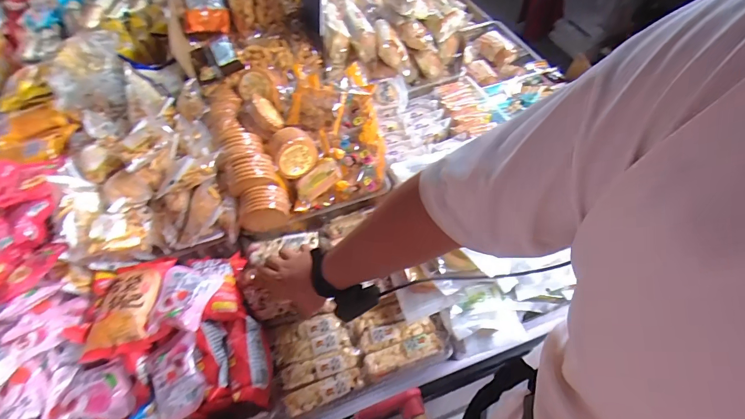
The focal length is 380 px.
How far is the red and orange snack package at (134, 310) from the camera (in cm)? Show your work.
Opposite edges: (175, 259), (83, 362)
Real size ≈ 21.6 cm
Size in pixels = √((175 - 83)² + (362 - 259)²) = 138 px
Distance from the camera = focal length · real size / size in pixels = 380 · 21.6 / 138 = 59.5 cm
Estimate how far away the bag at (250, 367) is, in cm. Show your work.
Opposite edges: (248, 315), (255, 405)
Real size ≈ 14.0 cm
Size in pixels = √((255 - 248)² + (405 - 315)²) = 90 px
Distance from the camera = focal length · real size / size in pixels = 380 · 14.0 / 90 = 59.1 cm
